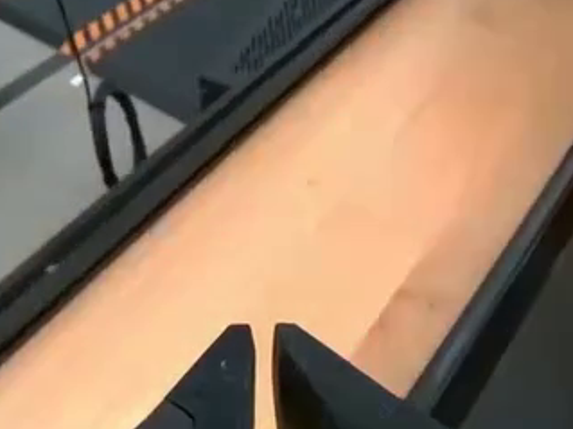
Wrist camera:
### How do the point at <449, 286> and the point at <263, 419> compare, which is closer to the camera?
the point at <263, 419>

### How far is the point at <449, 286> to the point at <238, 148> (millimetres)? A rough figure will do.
approximately 131 mm

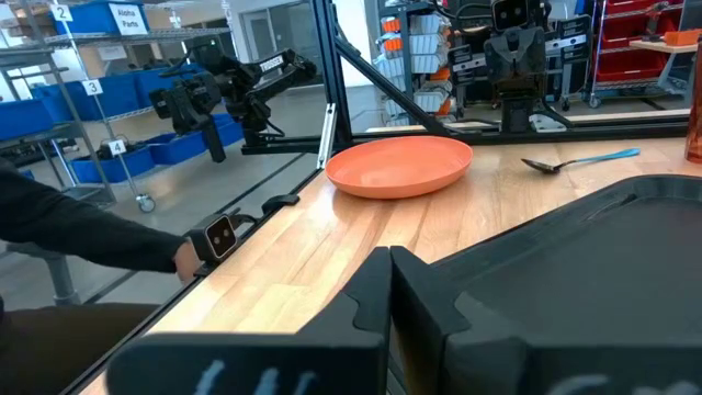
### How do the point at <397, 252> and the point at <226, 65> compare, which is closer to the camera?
the point at <397, 252>

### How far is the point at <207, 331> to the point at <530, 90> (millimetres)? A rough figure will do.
approximately 636 mm

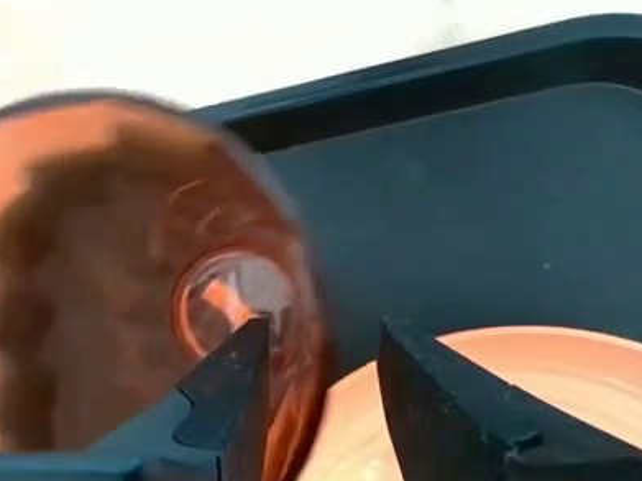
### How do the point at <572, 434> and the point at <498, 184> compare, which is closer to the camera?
the point at <572, 434>

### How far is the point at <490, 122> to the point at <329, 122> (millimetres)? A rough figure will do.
approximately 70 mm

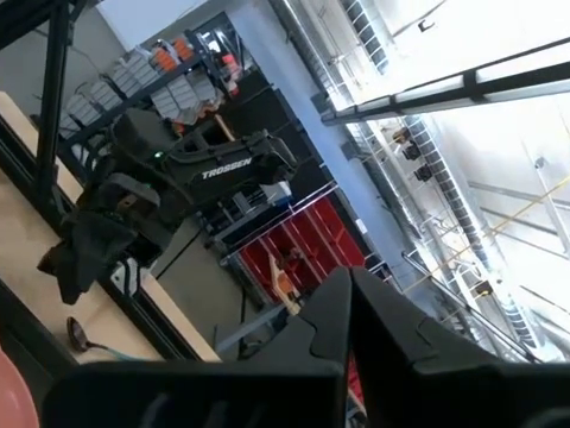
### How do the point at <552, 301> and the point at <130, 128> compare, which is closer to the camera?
the point at <130, 128>

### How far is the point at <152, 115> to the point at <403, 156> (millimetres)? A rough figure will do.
approximately 4660 mm

